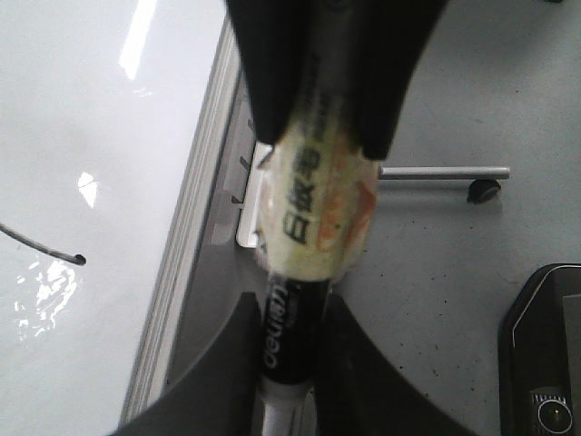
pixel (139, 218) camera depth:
25.2cm
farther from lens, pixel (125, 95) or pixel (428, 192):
pixel (428, 192)
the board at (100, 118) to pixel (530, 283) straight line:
87.8cm
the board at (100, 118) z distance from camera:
25.1cm
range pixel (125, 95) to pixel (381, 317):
86.7cm
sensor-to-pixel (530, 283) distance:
88.2cm
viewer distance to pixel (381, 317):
100.7cm
